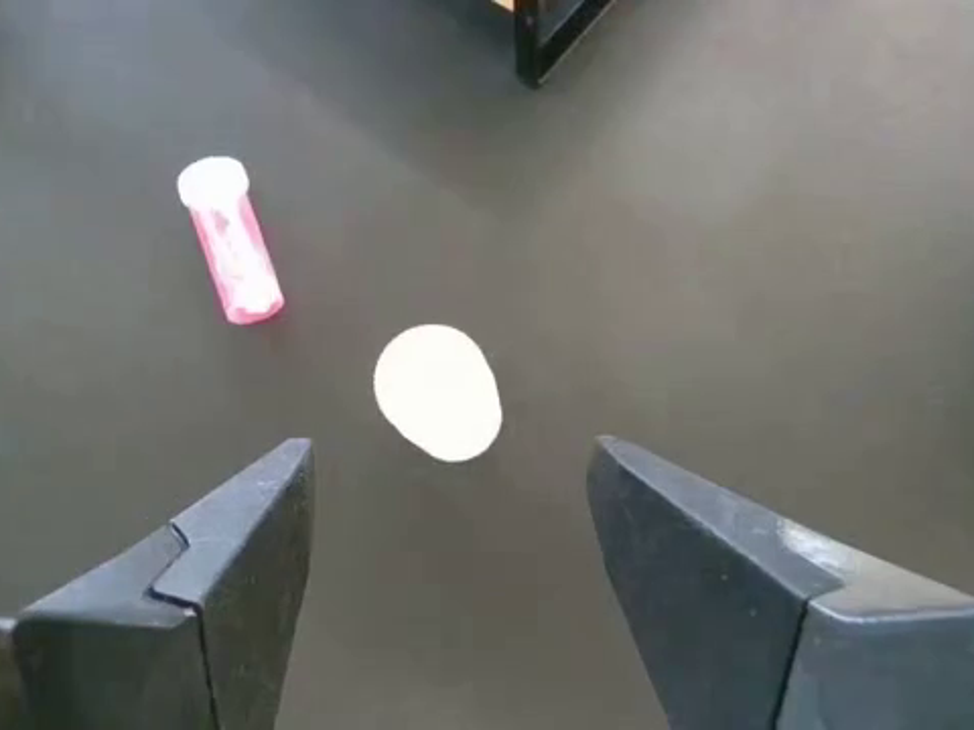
Numbering them 1 and 2 from the right in this photo, which gets number 1, the white bottle at (439, 392) or the pink bottle at (230, 242)? Answer in JSON. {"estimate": "the white bottle"}
In a left-right mirrored copy of this photo, which side shows the pink bottle at (230, 242), left or right? Answer in JSON. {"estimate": "right"}
